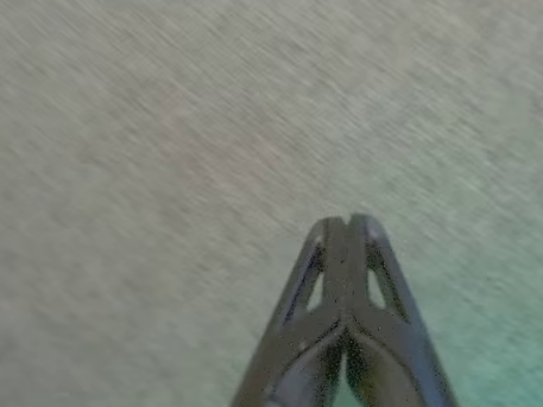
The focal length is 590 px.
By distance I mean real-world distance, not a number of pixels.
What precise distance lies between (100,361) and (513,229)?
87mm

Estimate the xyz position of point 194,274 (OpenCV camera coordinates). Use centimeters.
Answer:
(-1.6, 1.5, 12.4)

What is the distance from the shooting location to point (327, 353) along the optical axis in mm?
78

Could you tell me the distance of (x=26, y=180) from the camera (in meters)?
0.148

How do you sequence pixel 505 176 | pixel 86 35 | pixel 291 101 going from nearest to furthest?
pixel 505 176, pixel 291 101, pixel 86 35

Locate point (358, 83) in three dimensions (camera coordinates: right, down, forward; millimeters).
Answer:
(19, -27, 129)

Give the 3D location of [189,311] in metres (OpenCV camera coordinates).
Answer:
(-0.016, 0.022, 0.122)

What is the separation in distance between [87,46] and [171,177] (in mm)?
50

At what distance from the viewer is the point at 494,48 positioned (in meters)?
0.123

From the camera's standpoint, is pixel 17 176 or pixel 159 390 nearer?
pixel 159 390

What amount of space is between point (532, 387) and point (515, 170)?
0.134ft

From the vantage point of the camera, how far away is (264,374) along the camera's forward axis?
7.5cm

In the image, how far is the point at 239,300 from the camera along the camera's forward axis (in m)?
0.119

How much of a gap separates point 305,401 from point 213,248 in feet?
0.190

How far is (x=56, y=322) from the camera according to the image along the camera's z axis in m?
0.132

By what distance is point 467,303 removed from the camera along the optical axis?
0.104 metres

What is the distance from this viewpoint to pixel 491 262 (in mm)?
106

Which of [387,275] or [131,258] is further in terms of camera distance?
[131,258]

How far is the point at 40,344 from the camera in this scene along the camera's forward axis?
13.1cm

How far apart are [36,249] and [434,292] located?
0.090 metres

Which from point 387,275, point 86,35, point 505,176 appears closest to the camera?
point 387,275

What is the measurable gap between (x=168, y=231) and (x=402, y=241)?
50 millimetres
